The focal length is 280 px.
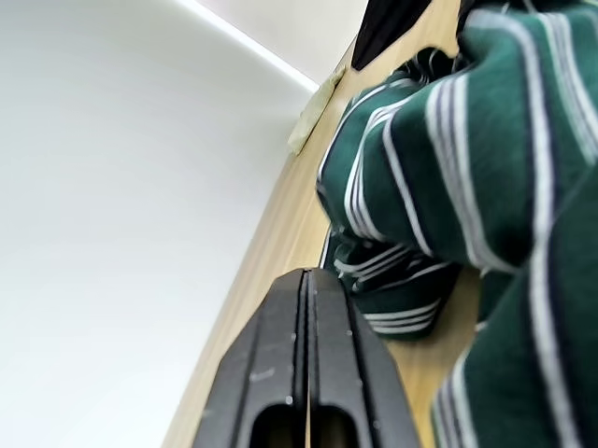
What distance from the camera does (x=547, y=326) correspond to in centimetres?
6.3

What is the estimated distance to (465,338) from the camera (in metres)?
0.13

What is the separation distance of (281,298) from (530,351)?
0.06m

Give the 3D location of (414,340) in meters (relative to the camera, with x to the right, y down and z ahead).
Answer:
(0.055, 0.049, 0.142)

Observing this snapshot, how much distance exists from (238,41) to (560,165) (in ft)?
3.20

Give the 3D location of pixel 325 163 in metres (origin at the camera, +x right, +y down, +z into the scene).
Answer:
(0.010, -0.038, 0.134)

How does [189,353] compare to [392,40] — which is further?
[189,353]

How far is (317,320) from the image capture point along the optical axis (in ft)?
0.22

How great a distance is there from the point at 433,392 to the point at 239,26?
39.23 inches

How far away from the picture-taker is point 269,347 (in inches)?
2.42

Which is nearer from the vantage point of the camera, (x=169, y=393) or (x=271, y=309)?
(x=271, y=309)

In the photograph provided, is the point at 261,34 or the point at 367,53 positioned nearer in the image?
the point at 367,53

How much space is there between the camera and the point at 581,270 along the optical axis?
0.06 metres

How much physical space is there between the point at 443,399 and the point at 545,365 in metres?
0.03

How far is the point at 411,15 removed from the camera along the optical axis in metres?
0.19

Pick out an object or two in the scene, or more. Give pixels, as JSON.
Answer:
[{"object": "bare white wall", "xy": [112, 206]}]

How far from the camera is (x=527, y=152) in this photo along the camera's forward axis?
0.262ft

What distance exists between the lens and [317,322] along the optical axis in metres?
0.07
